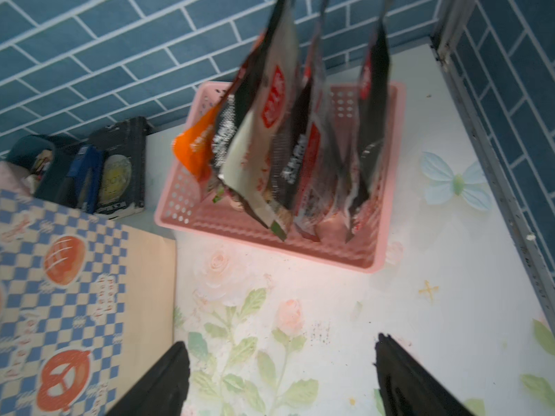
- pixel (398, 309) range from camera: 32.7 cm
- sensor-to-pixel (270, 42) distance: 18.7 cm
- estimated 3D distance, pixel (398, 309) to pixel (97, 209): 59.5 cm
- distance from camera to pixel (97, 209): 49.7 cm
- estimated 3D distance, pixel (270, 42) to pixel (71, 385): 37.0 cm
